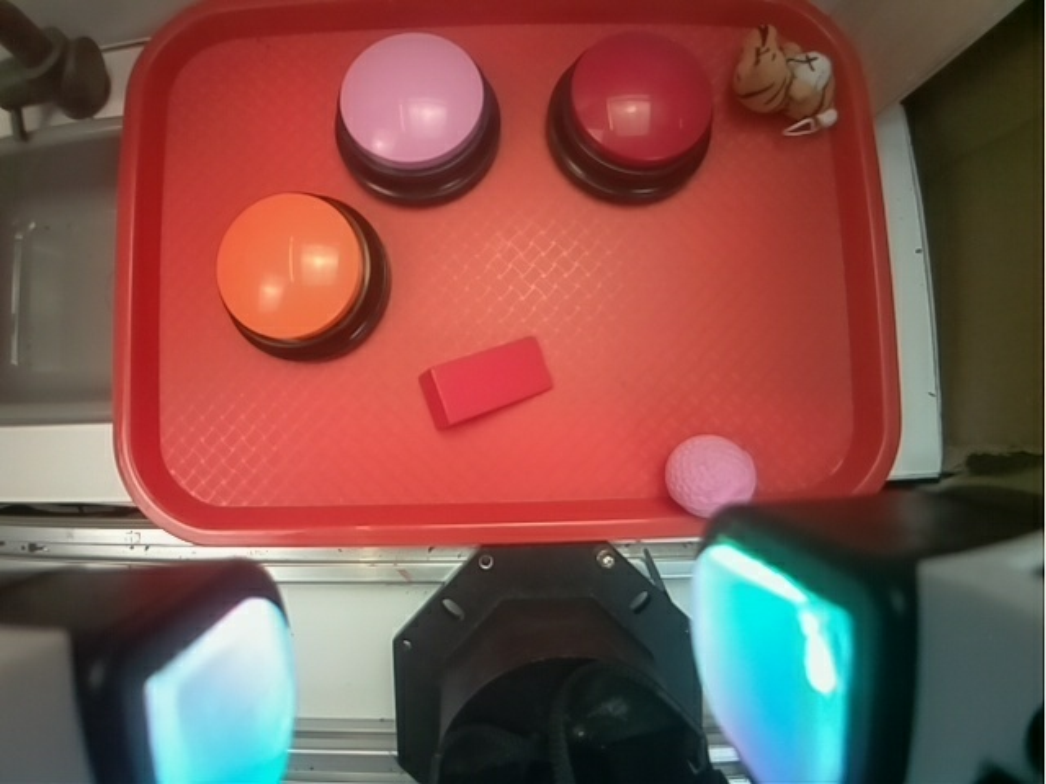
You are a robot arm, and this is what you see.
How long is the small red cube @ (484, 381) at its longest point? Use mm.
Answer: 68
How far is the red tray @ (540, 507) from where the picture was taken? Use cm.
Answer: 29.2
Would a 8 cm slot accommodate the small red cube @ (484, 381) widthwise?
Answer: Yes.
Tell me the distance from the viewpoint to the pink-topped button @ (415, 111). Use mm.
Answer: 270
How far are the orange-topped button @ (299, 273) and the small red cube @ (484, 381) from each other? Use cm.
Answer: 10.8
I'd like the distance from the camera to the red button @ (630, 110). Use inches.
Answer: 10.7
